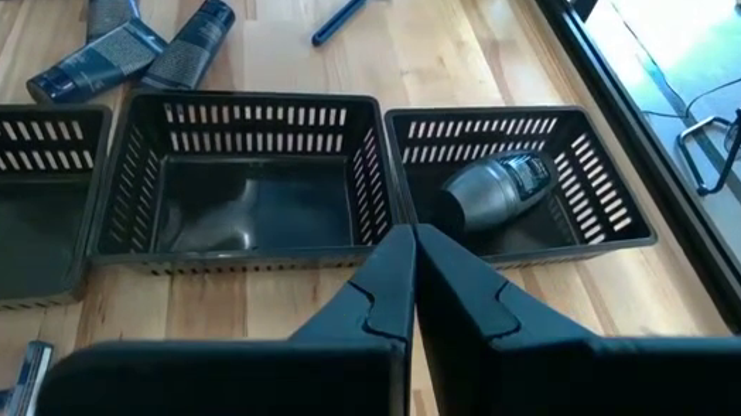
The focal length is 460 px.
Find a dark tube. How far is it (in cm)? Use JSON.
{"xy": [178, 68], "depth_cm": 33.8}
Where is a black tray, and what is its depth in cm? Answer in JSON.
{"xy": [9, 159], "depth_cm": 26.9}
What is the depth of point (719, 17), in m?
2.336
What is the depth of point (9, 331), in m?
0.233
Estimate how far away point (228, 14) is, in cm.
37.2
